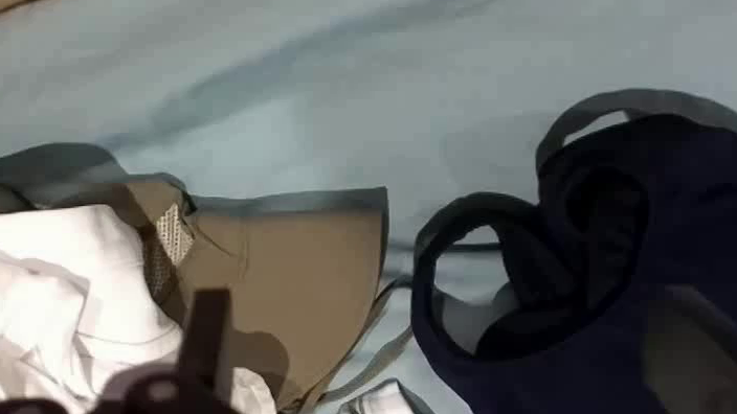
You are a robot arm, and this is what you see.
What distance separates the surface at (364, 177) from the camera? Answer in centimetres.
43.6 centimetres.
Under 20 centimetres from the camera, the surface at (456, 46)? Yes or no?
No.
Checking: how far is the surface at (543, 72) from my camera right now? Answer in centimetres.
40.8 centimetres.
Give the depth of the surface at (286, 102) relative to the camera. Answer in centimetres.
42.6 centimetres.
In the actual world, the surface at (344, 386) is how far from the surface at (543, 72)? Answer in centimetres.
22.3 centimetres.
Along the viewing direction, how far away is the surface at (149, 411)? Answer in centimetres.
10.7 centimetres.
